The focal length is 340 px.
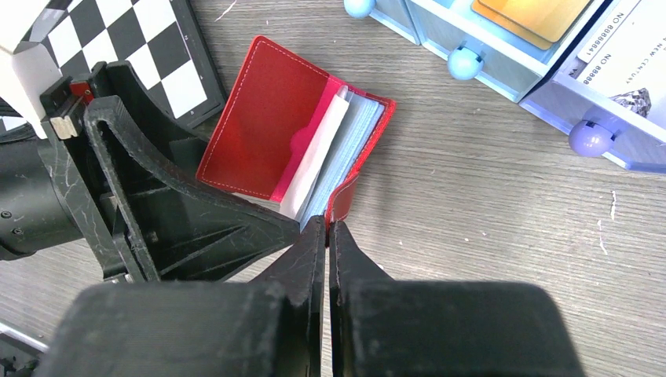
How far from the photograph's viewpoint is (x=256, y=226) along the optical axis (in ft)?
0.602

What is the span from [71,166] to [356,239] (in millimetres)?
179

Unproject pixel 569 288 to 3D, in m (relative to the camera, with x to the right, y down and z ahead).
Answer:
(0.148, 0.062, 0.212)

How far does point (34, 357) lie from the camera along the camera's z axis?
0.398 meters

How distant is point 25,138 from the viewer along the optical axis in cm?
15.5

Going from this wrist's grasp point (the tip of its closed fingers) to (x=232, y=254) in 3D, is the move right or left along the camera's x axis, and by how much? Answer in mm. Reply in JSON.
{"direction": "left", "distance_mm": 52}

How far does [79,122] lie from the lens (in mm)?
140

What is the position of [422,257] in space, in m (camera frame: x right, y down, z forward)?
(0.062, 0.048, 0.242)

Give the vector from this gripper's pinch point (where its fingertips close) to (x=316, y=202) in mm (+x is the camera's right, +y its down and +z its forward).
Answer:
(-7, -9, 51)

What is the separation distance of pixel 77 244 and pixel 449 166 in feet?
1.279

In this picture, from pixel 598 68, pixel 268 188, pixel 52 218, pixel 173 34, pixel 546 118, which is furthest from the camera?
pixel 173 34

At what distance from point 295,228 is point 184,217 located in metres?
0.063

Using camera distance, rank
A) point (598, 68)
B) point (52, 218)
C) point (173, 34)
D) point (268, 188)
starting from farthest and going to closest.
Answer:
1. point (173, 34)
2. point (268, 188)
3. point (598, 68)
4. point (52, 218)

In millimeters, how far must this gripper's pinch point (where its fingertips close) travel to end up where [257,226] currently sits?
52

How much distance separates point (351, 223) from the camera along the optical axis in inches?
10.12

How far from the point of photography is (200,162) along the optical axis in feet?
0.720

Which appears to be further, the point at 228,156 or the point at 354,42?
the point at 354,42

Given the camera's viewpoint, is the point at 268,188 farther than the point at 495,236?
Yes

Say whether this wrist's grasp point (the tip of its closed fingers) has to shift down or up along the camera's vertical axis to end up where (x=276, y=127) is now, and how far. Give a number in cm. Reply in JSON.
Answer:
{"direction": "up", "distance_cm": 5.9}

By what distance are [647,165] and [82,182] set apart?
264 mm

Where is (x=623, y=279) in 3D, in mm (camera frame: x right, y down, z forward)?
(173, 54, 202)

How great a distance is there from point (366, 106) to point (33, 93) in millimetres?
147

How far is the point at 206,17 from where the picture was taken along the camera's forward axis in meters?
0.288

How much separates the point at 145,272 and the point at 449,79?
0.211 m

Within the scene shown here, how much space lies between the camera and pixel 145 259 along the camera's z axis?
15.1cm

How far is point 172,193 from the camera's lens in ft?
0.504

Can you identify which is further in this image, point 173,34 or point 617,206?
point 173,34
